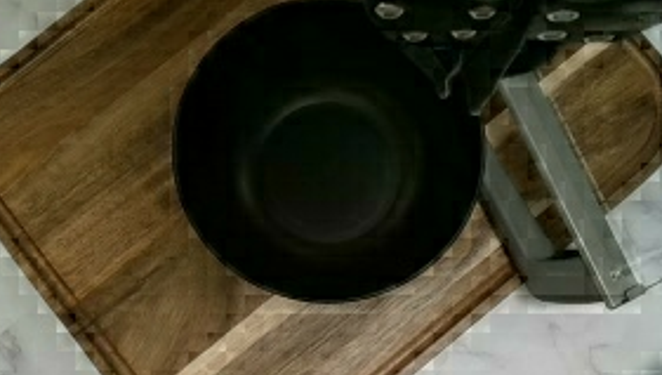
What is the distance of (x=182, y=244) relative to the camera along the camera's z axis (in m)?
0.447

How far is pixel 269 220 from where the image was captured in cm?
44.3

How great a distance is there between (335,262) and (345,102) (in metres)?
0.100

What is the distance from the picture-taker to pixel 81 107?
1.509ft

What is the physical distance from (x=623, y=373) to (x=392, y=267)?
0.170 m

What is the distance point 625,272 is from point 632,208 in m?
0.084

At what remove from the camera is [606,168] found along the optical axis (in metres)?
0.457

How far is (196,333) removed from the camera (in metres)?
0.437

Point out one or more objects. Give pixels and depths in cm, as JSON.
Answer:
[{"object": "wooden cutting board", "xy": [81, 173], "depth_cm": 45.3}, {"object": "round black bowl", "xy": [326, 149], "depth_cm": 45.0}]

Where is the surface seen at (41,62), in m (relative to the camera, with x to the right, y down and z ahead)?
(-0.184, -0.079, 0.464)

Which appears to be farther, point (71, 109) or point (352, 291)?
point (71, 109)

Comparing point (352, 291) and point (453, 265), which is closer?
point (352, 291)

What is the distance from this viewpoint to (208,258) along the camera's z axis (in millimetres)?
445

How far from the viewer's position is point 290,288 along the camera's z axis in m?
0.389

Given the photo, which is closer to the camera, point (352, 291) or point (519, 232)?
point (352, 291)

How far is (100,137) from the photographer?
457 mm

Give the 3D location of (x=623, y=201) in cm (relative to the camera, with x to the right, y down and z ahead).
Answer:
(18.5, 0.9, 46.4)

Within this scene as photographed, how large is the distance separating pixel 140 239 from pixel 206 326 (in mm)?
68
